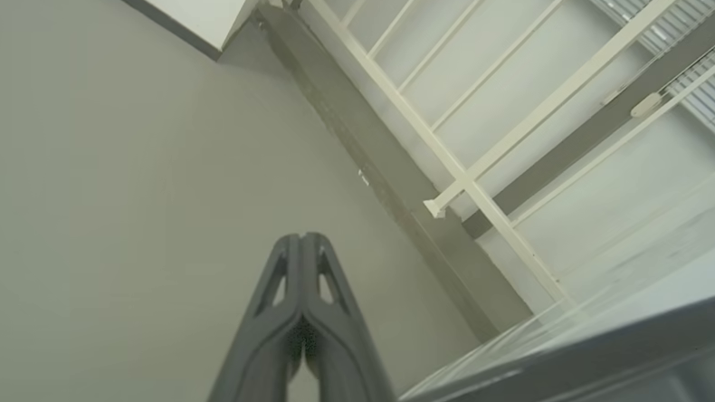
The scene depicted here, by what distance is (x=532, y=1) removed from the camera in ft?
3.647

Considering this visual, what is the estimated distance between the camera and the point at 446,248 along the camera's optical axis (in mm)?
1258

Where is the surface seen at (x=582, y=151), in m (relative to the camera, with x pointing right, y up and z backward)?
(0.553, 0.123, -1.161)

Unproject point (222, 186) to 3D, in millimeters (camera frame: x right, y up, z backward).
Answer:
(-302, 35, -958)

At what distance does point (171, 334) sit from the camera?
2.273 feet

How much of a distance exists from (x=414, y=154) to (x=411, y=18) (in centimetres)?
40.0

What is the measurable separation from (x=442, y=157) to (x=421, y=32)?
360 mm

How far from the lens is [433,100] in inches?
50.72

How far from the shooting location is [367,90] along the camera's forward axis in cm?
146.0

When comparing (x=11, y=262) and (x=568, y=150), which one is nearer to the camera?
(x=11, y=262)

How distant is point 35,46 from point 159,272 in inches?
21.87

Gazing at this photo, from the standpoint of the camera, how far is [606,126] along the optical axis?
44.11 inches

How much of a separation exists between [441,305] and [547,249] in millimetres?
323

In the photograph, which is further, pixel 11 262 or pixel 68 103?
pixel 68 103

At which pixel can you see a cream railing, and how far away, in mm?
(445, 84), 1260 mm

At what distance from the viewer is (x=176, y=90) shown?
103.4 centimetres

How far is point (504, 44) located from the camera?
116.3cm

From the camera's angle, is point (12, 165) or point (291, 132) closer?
point (12, 165)
